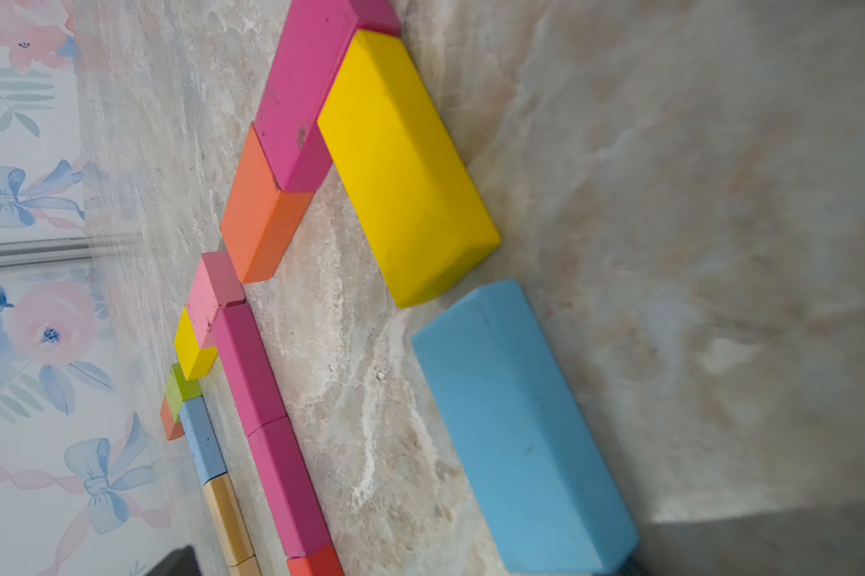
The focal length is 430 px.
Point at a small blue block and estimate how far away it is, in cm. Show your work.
Location: (203, 443)
Edge pixels: (188, 399), (214, 477)
Apparent size = sqrt((214 - 188)**2 + (477 - 399)**2) = 82 px
Physical size ~ 6.0 cm
Distance from the camera = focal length * physical size / apparent size = 430 * 6.0 / 82 = 31.5 cm
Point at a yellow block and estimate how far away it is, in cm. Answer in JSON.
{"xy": [426, 221], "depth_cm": 10.2}
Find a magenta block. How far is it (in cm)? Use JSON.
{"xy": [340, 2], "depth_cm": 10.9}
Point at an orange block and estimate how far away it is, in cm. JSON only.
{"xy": [263, 215], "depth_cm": 16.5}
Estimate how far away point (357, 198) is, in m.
0.12
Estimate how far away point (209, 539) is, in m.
0.43
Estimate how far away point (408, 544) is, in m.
0.16
